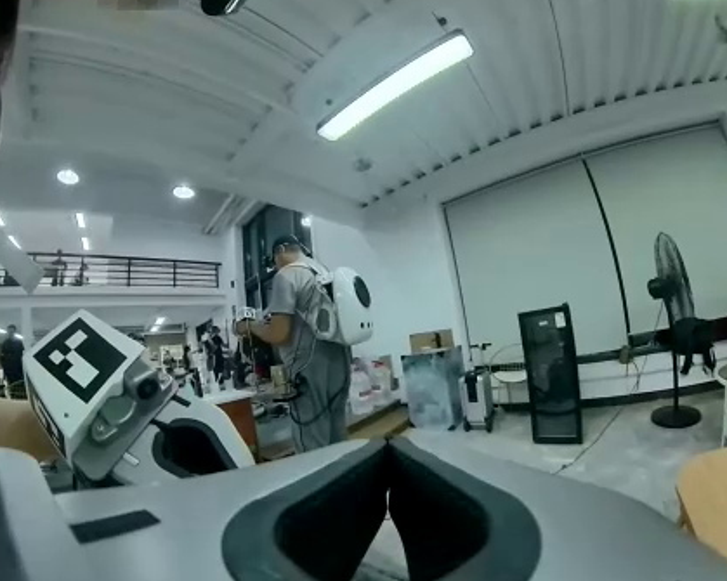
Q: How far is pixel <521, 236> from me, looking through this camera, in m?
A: 2.617 metres
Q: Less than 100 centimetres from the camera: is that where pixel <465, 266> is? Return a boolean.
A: False
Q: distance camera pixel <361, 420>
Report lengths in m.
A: 2.569 metres
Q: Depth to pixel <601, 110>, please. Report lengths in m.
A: 1.767 metres
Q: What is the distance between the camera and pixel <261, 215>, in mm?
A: 6734 millimetres
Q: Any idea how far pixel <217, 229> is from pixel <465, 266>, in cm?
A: 728.5 centimetres
